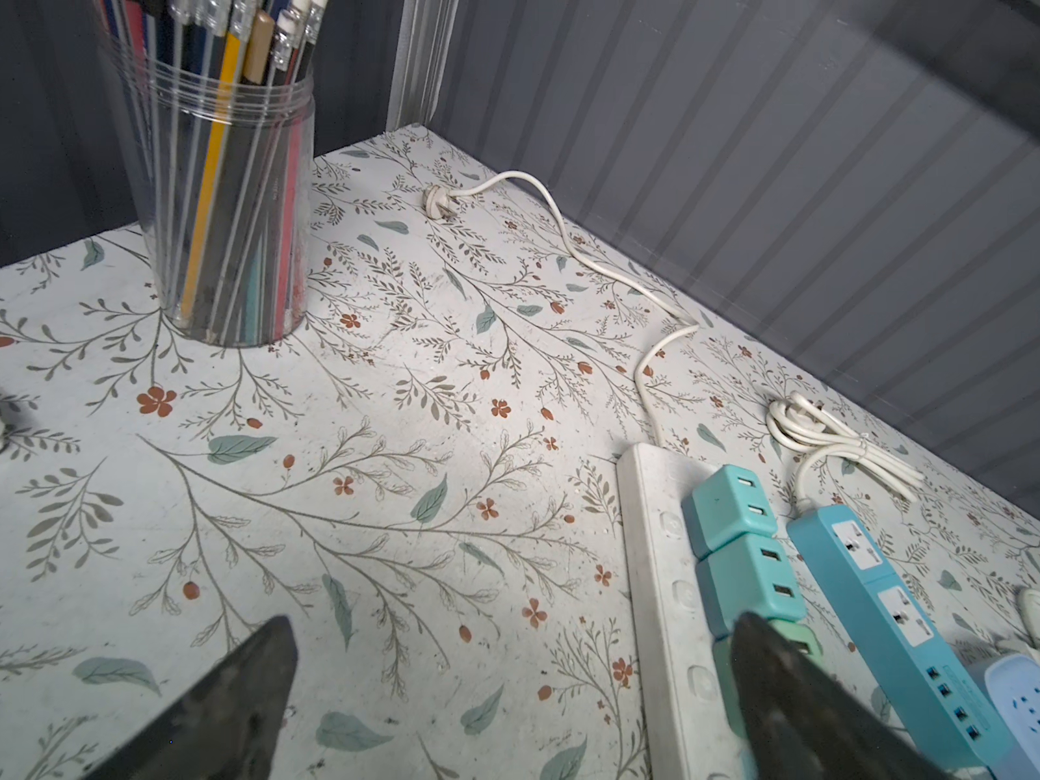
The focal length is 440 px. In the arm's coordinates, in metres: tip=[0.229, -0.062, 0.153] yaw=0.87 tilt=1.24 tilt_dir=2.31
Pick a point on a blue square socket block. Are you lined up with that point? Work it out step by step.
Blue square socket block: at (726, 507)
Where the gripper would land if lowered vertically: (388, 737)
Error right in the image ≈ 0.167 m
Error up in the image ≈ 0.100 m
Image right, in the arm's axes = (cos(yaw), sin(yaw)) = (cos(0.87), sin(0.87)) = (0.645, 0.764)
Image up, in the arm's axes = (-sin(yaw), cos(yaw)) = (-0.764, 0.645)
Move = error right × image right + error up × image up = 0.167 × (0.645, 0.764) + 0.100 × (-0.764, 0.645) = (0.031, 0.192) m
New position = tip + move = (0.229, -0.062) + (0.031, 0.192) = (0.260, 0.130) m
Distance to move = √(0.031² + 0.192²) = 0.194 m
Lined up (within 0.02 m)? 0.194 ≥ 0.02, so no
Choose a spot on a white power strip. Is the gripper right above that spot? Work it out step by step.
White power strip: at (695, 745)
Where the gripper would land if lowered vertically: (388, 737)
Error right in the image ≈ 0.140 m
Error up in the image ≈ -0.002 m
Image right, in the arm's axes = (cos(yaw), sin(yaw)) = (cos(0.87), sin(0.87)) = (0.645, 0.764)
Image up, in the arm's axes = (-sin(yaw), cos(yaw)) = (-0.764, 0.645)
Move = error right × image right + error up × image up = 0.140 × (0.645, 0.764) + (-0.002) × (-0.764, 0.645) = (0.092, 0.106) m
New position = tip + move = (0.229, -0.062) + (0.092, 0.106) = (0.321, 0.044) m
Distance to move = √(0.092² + 0.106²) = 0.140 m
Lined up (within 0.02 m)? 0.140 ≥ 0.02, so no
